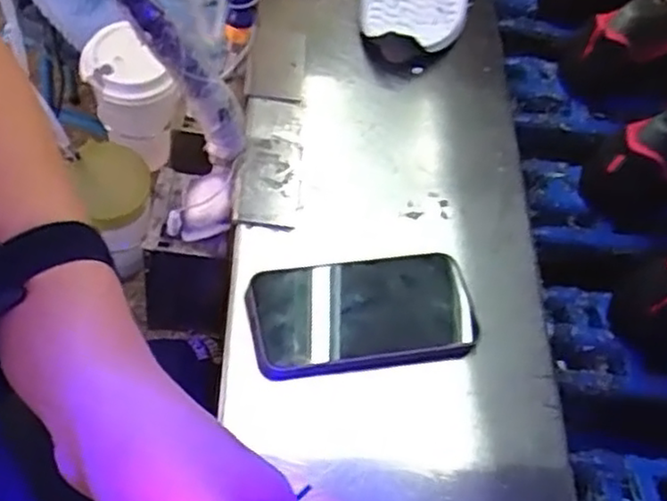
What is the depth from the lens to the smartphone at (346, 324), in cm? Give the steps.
Edge pixels: (251, 330), (470, 301)
Physical size across the line of sight ~ 16.0 cm
Apparent size = sqrt((470 - 251)**2 + (330 - 301)**2) = 221 px
Focal length ~ 690 px
Depth = focal length * physical size / apparent size = 690 * 16.0 / 221 = 50.0 cm
